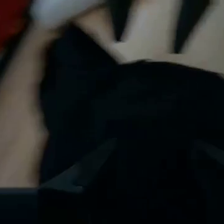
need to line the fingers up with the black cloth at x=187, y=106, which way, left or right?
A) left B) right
B
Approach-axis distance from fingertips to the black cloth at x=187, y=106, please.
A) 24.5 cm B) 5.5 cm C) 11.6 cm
B
